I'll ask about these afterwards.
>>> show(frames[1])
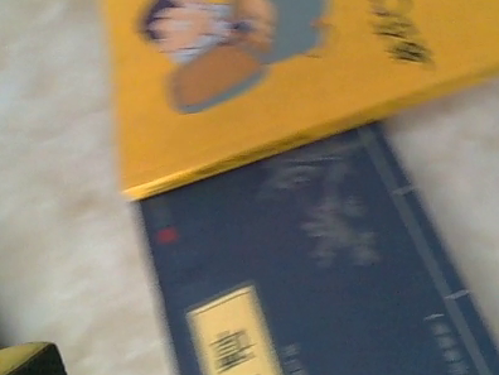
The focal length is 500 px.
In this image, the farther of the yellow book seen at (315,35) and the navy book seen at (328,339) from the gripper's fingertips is the yellow book.
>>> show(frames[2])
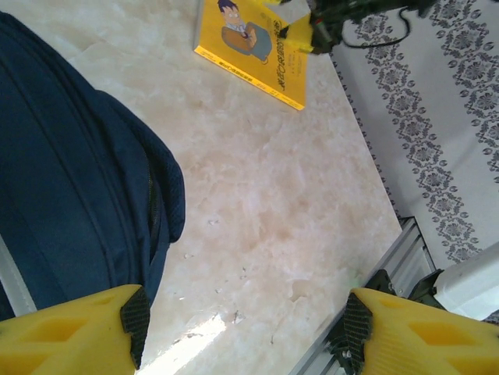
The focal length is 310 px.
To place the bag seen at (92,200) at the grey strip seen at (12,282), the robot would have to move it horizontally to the left in the image.
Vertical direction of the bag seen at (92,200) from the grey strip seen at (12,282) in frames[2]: up
